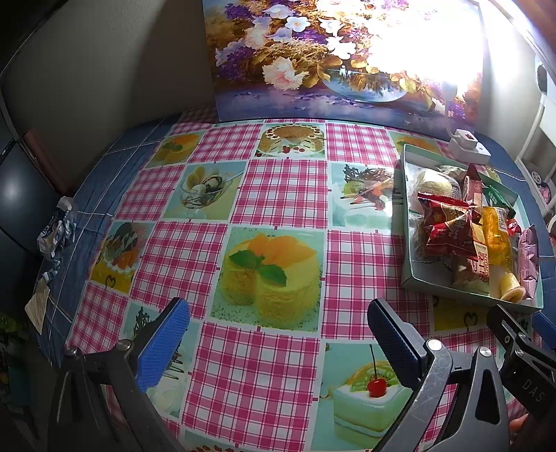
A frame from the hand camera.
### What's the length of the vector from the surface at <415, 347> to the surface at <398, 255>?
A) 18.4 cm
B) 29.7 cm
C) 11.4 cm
A) 18.4 cm

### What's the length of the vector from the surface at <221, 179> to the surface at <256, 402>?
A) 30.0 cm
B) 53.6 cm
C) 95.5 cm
A) 30.0 cm

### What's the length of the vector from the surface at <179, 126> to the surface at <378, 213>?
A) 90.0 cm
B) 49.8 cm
B) 49.8 cm

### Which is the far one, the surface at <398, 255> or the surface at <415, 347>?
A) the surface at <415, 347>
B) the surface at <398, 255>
B) the surface at <398, 255>

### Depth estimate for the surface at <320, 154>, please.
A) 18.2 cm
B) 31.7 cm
B) 31.7 cm

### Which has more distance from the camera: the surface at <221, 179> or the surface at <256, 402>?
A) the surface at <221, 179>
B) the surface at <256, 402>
A) the surface at <221, 179>

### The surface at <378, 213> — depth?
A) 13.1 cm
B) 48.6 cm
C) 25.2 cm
C) 25.2 cm

